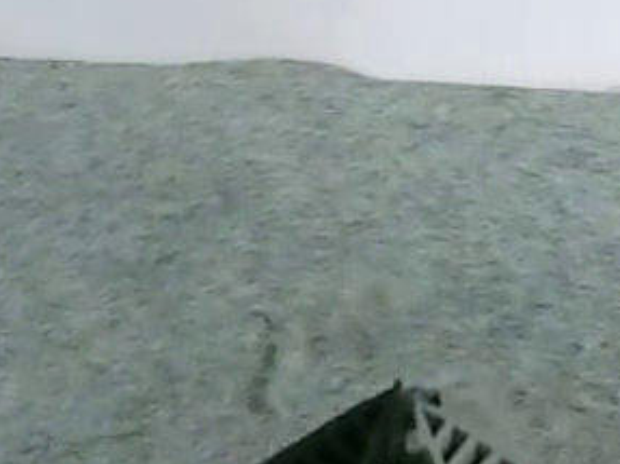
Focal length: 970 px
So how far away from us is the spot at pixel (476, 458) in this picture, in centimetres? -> 11.6 centimetres
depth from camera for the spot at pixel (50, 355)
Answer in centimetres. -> 30.8 centimetres
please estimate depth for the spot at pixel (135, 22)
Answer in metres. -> 0.468 metres
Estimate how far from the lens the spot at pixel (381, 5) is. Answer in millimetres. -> 438 millimetres
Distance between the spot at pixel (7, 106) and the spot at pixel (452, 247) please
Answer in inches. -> 8.4 inches
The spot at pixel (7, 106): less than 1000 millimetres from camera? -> Yes
